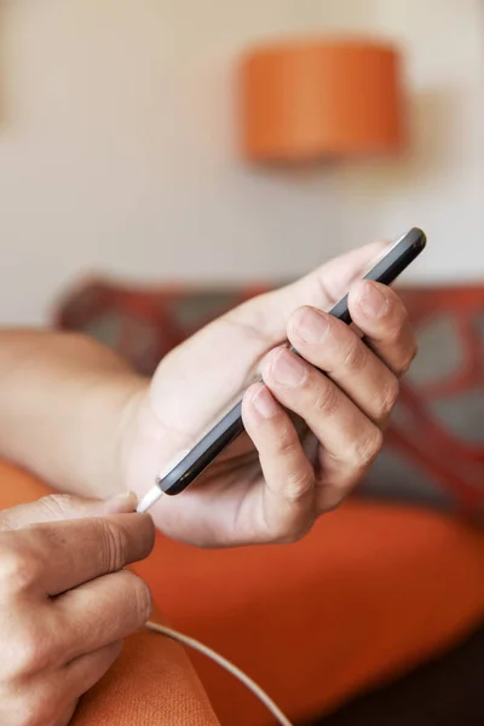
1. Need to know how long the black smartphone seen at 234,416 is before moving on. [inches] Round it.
Roughly 5 inches
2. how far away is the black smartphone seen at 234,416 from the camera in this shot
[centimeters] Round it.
Roughly 51 centimeters
